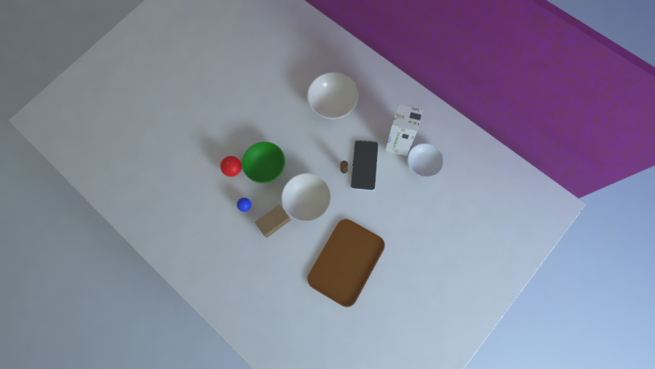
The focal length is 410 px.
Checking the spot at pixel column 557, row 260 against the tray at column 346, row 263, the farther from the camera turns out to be the spot at pixel column 557, row 260.
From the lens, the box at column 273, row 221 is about 1.19 meters away.
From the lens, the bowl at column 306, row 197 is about 1.24 meters away.
